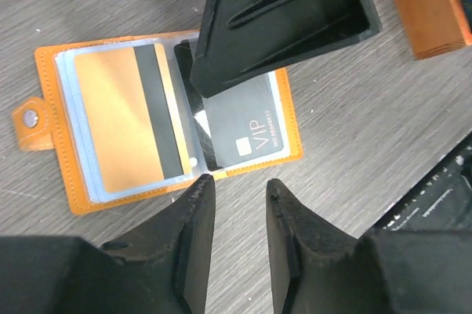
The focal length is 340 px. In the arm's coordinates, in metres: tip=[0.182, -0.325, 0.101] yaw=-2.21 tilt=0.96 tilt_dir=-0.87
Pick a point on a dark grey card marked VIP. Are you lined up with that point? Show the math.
Dark grey card marked VIP: at (241, 110)
Spot straight below the gripper: (200, 176)
Error right in the image ≈ 0.024 m
Error up in the image ≈ 0.044 m
Image right, in the arm's axes = (cos(yaw), sin(yaw)) = (cos(-2.21), sin(-2.21)) = (-0.597, -0.803)
Image up, in the arm's axes = (-sin(yaw), cos(yaw)) = (0.803, -0.597)
Move = error right × image right + error up × image up = 0.024 × (-0.597, -0.803) + 0.044 × (0.803, -0.597) = (0.021, -0.046) m
Goal = tip + move = (0.182, -0.325) + (0.021, -0.046) = (0.203, -0.371) m
Length of the move = √(0.021² + (-0.046)²) = 0.051 m
Lined up (within 0.02 m)? 0.051 ≥ 0.02, so no
